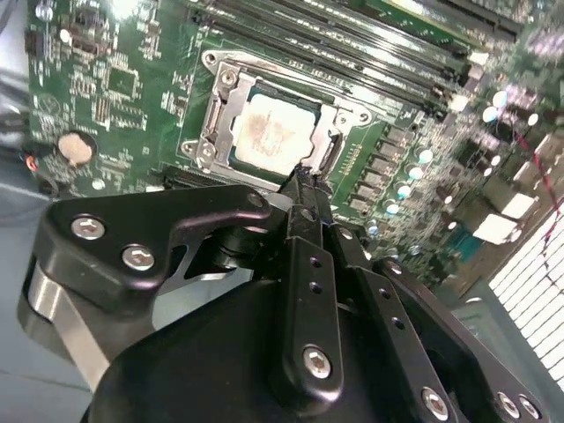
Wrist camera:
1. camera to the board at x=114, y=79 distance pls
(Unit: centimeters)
Somewhere near 19.8 centimeters.
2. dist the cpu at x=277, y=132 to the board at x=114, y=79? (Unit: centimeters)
About 9.8 centimeters, straight-line.
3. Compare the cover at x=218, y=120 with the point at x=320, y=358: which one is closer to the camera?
Going with the point at x=320, y=358.
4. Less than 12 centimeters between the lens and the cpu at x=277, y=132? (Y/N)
N
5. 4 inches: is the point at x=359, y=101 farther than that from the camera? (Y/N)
Y
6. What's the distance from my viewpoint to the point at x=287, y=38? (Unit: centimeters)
18.4 centimeters or so.
